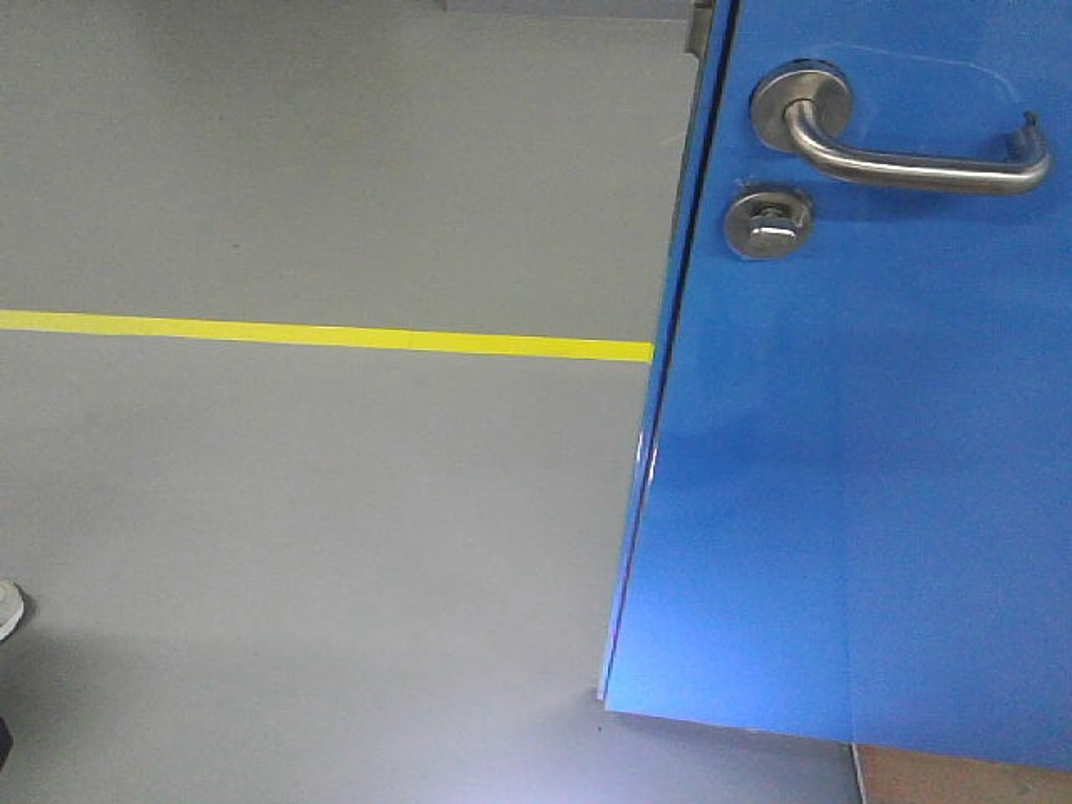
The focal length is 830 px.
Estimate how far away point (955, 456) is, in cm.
68.0
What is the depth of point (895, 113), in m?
0.462
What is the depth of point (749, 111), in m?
0.469
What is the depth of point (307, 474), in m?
1.544
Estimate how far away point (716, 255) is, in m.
0.556
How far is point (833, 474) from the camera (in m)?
0.722
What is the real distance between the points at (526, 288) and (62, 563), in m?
1.053
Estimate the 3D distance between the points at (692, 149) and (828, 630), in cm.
65.1
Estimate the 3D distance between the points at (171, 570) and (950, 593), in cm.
121.6
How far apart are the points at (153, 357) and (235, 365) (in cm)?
18.8
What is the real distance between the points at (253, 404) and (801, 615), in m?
1.160
